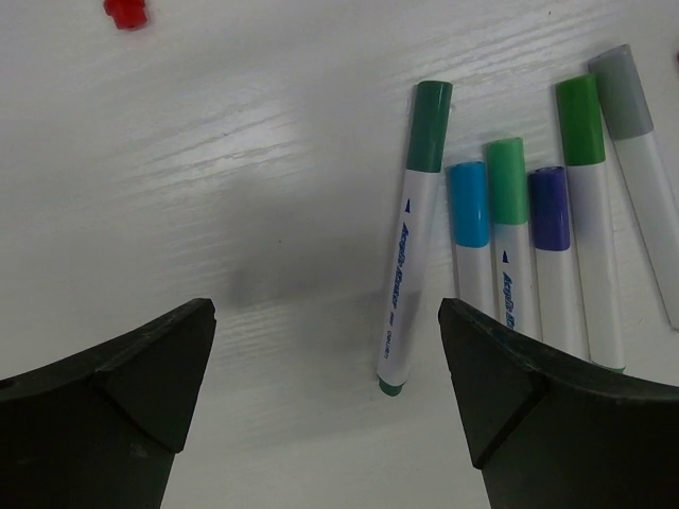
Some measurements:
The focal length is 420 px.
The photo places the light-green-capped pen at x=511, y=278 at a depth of 16.0 cm.
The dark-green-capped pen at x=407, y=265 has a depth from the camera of 16.1 cm.
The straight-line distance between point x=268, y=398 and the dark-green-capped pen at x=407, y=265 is 8.5 cm.
